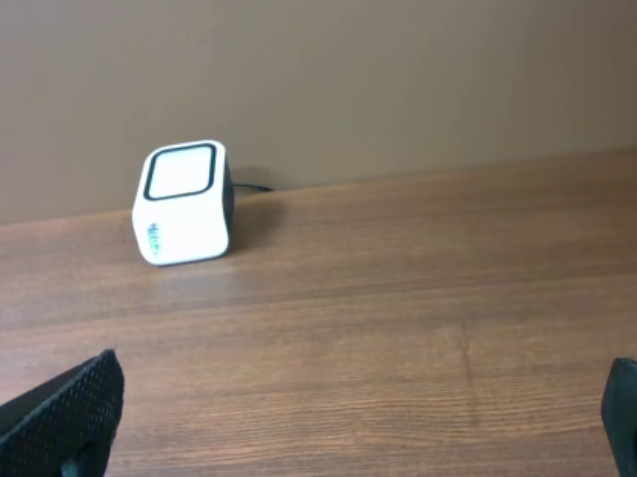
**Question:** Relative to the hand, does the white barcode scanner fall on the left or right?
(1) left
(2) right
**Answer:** (1)

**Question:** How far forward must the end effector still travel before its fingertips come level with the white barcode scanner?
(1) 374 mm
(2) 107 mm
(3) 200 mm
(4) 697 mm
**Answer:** (1)

